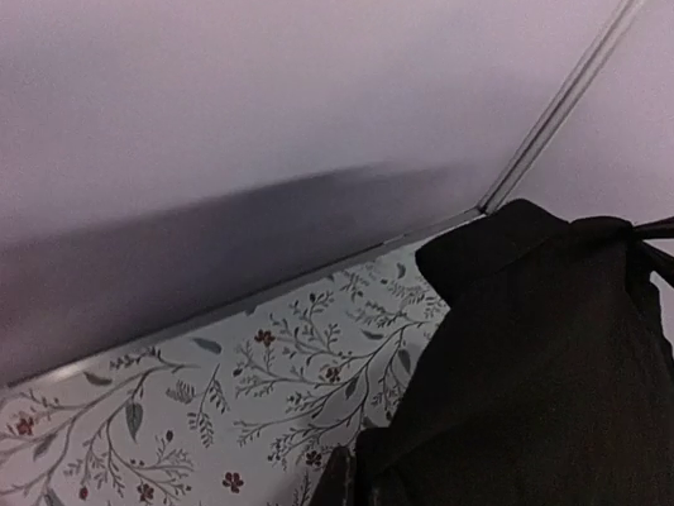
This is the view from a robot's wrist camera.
Q1. How far do you reckon the point at (352, 353) is from the point at (133, 339) (m)? Use a full sentence.
A1. In the real scene, the point at (352, 353) and the point at (133, 339) are separated by 0.217 metres, point to point.

Q2. Where along the depth axis is the point at (352, 353), counting from the camera (m)? Use a full sentence.
A2. From where the picture was taken, the point at (352, 353) is about 0.437 metres away.

Q3. How far does the camera sit from the point at (613, 191) (m)? Use a full sentence.
A3. The point at (613, 191) has a depth from the camera of 0.608 metres.

Q4. Give the depth of the point at (66, 249) relative to the camera. Report lengths in m. Use a full sentence.
A4. Measured from the camera, the point at (66, 249) is 0.239 metres away.

Q5. In this image, which is closer: the point at (133, 339) or the point at (140, 187)? Use a full sentence.
A5. When the point at (133, 339) and the point at (140, 187) are compared by distance to the camera, the closer is the point at (140, 187).

Q6. The point at (66, 249) from the point at (140, 187), distance (m)? Use a full sentence.
A6. A straight line from the point at (66, 249) to the point at (140, 187) would be 0.064 metres long.

Q7. I need the actual distance from the point at (110, 106) to the point at (106, 493), not the on-screen one. Report lengths in m. Use a full sentence.
A7. distance from the point at (110, 106) to the point at (106, 493) is roughly 0.268 metres

